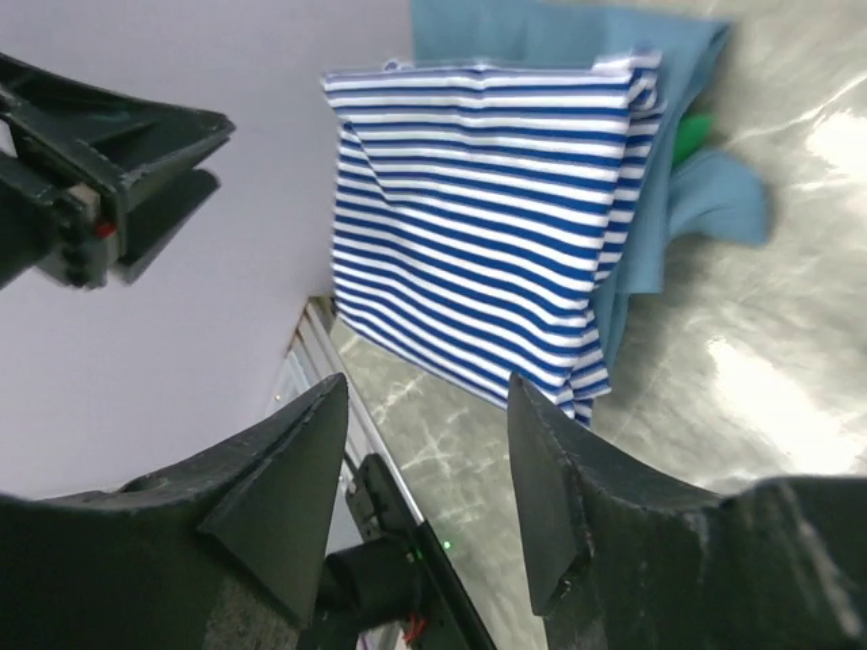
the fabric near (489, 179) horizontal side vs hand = right
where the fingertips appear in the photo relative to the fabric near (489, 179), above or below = below
